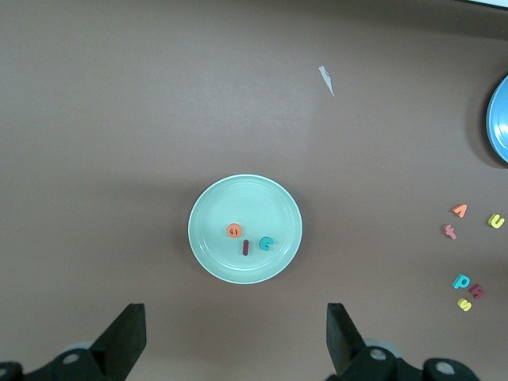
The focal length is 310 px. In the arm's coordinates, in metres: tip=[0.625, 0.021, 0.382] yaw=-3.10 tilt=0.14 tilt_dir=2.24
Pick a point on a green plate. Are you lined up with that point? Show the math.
Green plate: at (238, 194)
Where the gripper would land: (232, 187)
Offset right in the picture: about 0.009 m
Offset up in the picture: about -0.012 m
Picture right, in the arm's axes = (cos(yaw), sin(yaw)) = (cos(-3.10), sin(-3.10)) = (-0.999, -0.042)
Picture up, in the arm's axes = (-sin(yaw), cos(yaw)) = (0.042, -0.999)
Move = offset right * picture right + offset up * picture up = 0.009 * (-0.999, -0.042) + (-0.012) * (0.042, -0.999) = (-0.009, 0.012) m
Target = tip + move = (0.625, 0.021) + (-0.009, 0.012) = (0.616, 0.033) m
Distance to move = sqrt((-0.009)^2 + 0.012^2) = 0.015 m
Lined up (within 0.02 m)? 0.015 < 0.02, so yes
